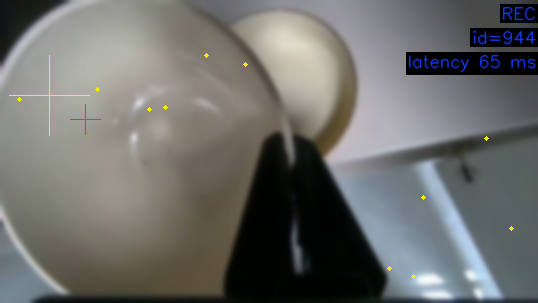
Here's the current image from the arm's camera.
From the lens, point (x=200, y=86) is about seven inches away.
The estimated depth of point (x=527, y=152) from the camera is eleven inches.
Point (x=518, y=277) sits fifteen inches from the camera.
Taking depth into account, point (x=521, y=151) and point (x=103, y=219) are fifteen inches apart.
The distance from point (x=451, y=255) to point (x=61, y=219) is twenty-six inches.
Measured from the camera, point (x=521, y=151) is eleven inches away.
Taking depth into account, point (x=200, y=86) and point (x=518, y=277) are twenty inches apart.
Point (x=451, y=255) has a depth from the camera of twenty-two inches.
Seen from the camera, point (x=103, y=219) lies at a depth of six inches.
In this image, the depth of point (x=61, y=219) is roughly six inches.
